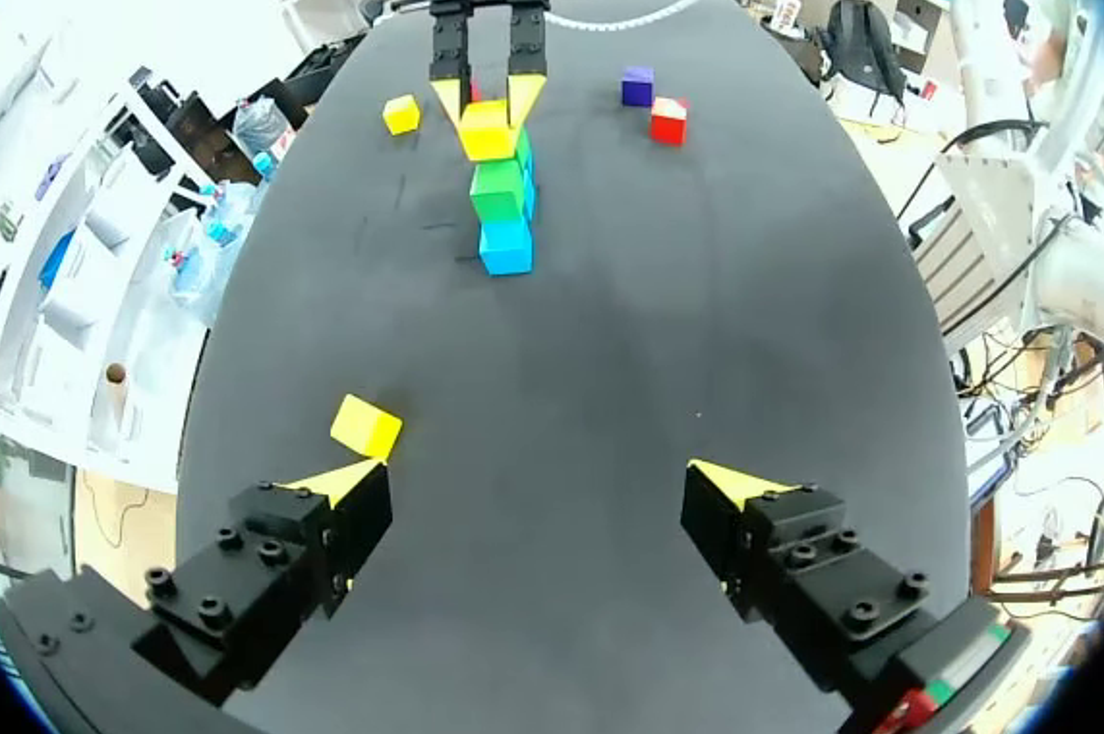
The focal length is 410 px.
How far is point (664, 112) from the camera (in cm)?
30.4
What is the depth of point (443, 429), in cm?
24.8
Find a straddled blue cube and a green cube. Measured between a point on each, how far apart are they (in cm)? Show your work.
Straddled blue cube: pixel (505, 246), depth ≈ 26.7 cm
Green cube: pixel (497, 192), depth ≈ 25.0 cm
Offset across the image ≈ 3.3 cm
Depth offset = 26.7 - 25.0 = 1.7 cm
Distance = √(offset across the image² + depth offset²) = √(3.3² + 1.7²) = 3.7 cm
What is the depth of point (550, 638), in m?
0.179
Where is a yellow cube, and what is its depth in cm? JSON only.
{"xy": [368, 429], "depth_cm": 22.4}
